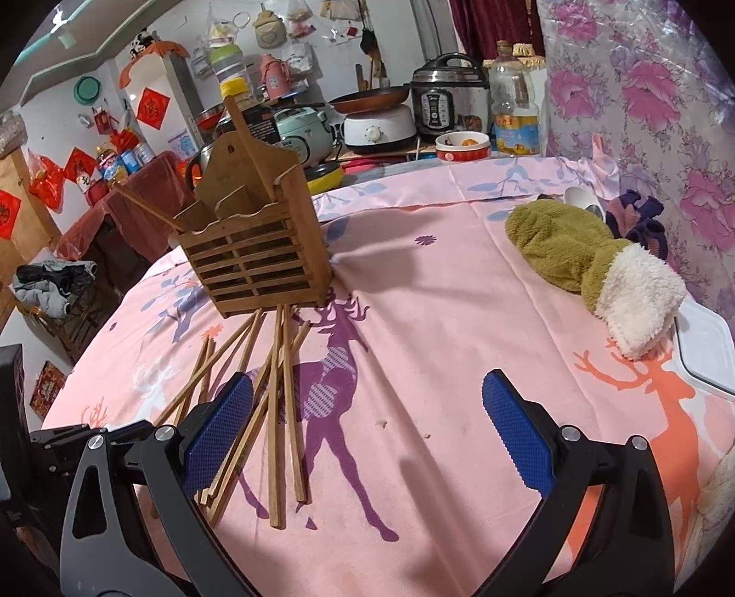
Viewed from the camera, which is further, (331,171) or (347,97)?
(347,97)

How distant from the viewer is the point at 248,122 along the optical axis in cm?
25.6

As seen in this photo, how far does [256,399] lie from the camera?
0.696 feet

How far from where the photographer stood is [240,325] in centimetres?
29.7

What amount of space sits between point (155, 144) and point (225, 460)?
274.4 cm

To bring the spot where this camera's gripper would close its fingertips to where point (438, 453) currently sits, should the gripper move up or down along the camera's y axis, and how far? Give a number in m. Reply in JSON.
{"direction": "down", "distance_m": 0.061}

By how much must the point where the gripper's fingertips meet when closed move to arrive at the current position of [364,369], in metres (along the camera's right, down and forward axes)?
(-0.004, 0.021, 0.082)

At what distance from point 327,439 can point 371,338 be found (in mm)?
91

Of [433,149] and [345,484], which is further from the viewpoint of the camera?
[433,149]

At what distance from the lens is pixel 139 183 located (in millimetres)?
1269

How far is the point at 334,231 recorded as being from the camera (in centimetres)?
40.1

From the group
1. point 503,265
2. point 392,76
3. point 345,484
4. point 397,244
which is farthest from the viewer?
point 392,76

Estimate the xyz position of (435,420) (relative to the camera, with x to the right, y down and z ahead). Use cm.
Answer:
(4.3, 8.2, 16.7)

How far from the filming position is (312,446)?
6.76 inches

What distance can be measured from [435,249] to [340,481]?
256mm

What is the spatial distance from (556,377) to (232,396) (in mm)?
199

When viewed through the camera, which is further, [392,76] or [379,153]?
[392,76]

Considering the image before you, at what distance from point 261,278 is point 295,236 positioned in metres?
0.069

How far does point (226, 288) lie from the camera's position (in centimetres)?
29.1

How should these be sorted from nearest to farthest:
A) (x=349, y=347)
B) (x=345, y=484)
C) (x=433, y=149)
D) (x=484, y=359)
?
(x=345, y=484)
(x=484, y=359)
(x=349, y=347)
(x=433, y=149)

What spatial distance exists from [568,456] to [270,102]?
2.183 metres

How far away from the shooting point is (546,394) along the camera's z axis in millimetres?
156

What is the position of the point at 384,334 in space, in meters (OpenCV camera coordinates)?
(0.014, 0.033, 0.232)

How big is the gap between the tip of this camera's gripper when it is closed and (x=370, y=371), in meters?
0.081

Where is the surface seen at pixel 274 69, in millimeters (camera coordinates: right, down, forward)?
(-647, -1557, 1423)

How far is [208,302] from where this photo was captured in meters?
0.349

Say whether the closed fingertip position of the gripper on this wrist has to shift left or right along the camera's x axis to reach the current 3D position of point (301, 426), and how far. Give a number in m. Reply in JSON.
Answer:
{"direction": "left", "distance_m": 0.050}
